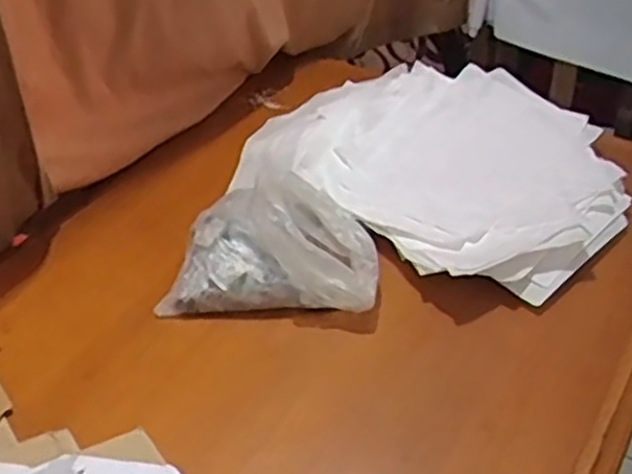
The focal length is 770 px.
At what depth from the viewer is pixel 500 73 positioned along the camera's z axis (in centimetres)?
118.8

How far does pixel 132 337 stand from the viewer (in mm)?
902

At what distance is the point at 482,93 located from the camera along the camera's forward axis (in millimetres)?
1166

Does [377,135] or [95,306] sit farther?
[377,135]

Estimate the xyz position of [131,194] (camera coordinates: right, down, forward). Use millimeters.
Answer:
(-259, -59, 1093)

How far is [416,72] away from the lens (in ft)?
4.043

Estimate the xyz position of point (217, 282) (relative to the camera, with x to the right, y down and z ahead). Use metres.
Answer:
(-0.115, 0.053, 0.905)

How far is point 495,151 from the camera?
1.042 m

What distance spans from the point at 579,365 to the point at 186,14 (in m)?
0.700

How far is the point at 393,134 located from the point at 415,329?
333mm

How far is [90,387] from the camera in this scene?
86.7 cm

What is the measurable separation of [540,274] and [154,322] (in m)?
0.469

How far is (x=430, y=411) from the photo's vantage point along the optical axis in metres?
0.813

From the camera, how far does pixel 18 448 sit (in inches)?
30.71

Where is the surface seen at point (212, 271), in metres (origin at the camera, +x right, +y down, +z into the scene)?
(-0.121, 0.041, 0.911)

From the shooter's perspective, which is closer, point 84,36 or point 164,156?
point 84,36

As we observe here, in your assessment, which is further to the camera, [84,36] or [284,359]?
[84,36]

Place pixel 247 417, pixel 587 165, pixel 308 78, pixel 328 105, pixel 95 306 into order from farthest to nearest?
pixel 308 78 > pixel 328 105 > pixel 587 165 > pixel 95 306 > pixel 247 417

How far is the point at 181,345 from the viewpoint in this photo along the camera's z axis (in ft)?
2.935

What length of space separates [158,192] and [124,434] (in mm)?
403

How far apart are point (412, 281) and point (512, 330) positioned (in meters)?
0.133

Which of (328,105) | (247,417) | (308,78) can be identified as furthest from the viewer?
(308,78)

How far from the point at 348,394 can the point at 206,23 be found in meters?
0.580
